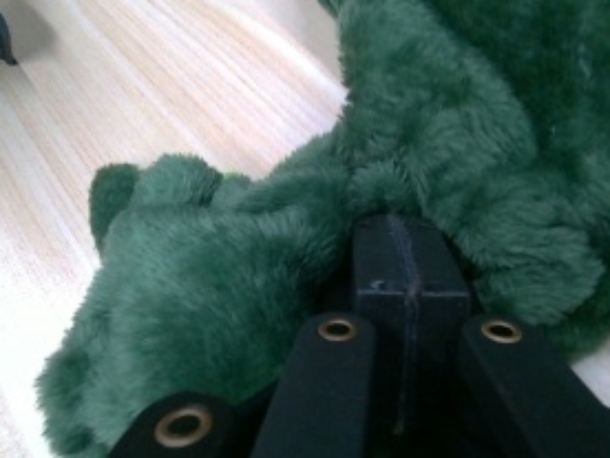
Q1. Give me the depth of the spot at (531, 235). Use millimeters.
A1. roughly 85 mm

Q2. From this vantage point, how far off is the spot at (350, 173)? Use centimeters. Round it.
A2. roughly 9 cm

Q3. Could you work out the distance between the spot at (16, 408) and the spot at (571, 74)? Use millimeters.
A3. roughly 149 mm

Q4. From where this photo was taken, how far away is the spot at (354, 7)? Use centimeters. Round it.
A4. roughly 11 cm

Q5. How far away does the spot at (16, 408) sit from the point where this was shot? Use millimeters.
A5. roughly 128 mm

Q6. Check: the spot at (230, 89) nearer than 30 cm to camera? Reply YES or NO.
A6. YES

